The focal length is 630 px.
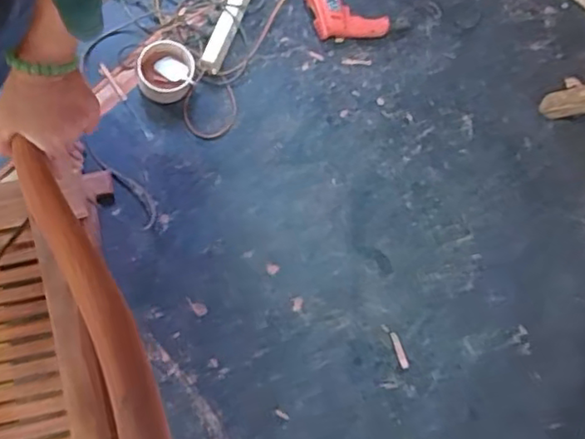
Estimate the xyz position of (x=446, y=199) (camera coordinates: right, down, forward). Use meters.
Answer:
(0.309, -0.055, 1.447)

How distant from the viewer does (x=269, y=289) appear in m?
1.335

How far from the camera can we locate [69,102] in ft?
1.857

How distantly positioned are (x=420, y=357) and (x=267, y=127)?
0.538 m

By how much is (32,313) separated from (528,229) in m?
1.065

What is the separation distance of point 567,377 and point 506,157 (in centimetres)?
43.9

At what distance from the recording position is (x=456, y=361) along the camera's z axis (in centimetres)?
136.8

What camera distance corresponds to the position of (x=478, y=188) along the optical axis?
4.787ft

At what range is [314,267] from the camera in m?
1.368

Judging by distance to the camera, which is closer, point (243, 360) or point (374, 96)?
point (243, 360)

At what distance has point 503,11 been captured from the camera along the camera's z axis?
159.0cm

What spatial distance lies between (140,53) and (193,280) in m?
0.508

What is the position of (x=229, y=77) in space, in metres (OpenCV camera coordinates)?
(-0.142, -0.319, 1.388)

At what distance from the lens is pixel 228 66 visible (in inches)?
54.71

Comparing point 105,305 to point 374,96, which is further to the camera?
point 374,96

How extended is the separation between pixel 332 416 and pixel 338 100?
0.645 metres

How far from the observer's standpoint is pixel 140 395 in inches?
17.28

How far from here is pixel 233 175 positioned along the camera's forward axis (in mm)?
1343

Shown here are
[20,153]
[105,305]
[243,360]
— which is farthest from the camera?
[243,360]

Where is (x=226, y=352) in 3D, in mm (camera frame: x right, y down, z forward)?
(-139, 252, 1288)

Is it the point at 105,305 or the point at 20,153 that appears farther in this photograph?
the point at 20,153

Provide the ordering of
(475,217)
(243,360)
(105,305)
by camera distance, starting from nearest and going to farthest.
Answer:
1. (105,305)
2. (243,360)
3. (475,217)

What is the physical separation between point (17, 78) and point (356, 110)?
3.269ft
